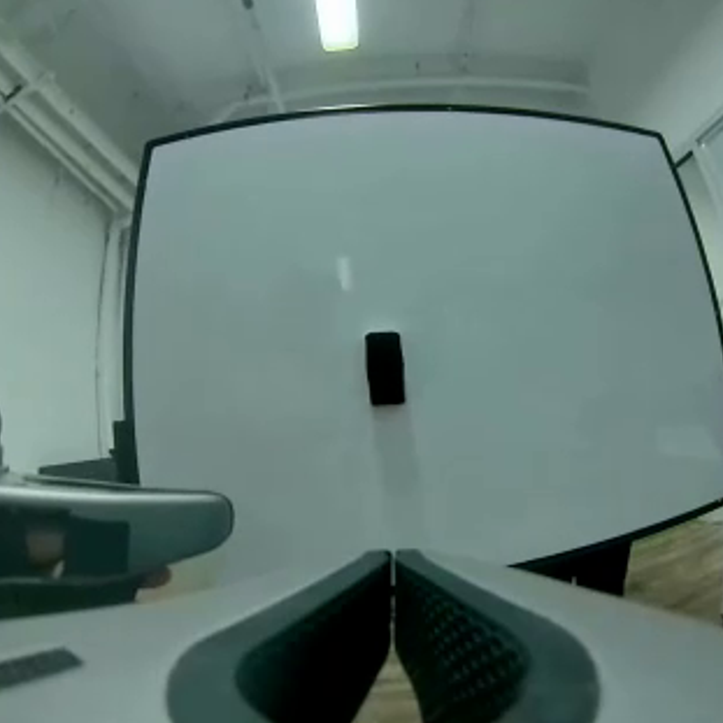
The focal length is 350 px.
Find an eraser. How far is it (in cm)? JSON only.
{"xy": [382, 368], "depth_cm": 50.4}
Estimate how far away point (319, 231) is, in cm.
55.9
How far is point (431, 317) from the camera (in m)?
0.551
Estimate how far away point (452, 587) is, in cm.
8.0
